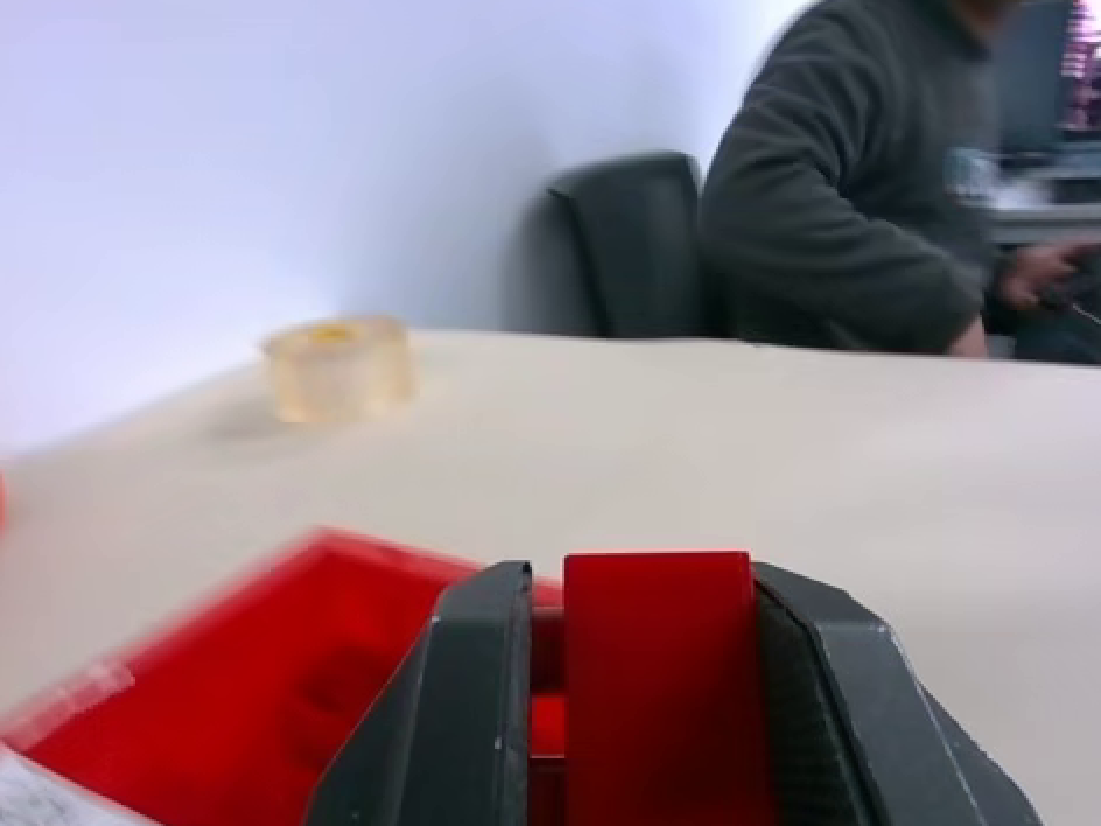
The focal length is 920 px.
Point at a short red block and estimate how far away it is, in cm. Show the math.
Position in the image: (654, 687)
Edges: (567, 714), (763, 714)
Size in pixels = 763 − 567 = 196 px
Real size ≈ 1.8 cm
Depth = focal length × real size ÷ size in pixels = 920 × 1.8 ÷ 196 = 8.4 cm
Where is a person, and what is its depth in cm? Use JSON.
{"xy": [873, 185], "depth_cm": 93.5}
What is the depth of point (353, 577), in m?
0.29
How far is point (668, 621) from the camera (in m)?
0.09
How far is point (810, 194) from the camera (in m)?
0.88
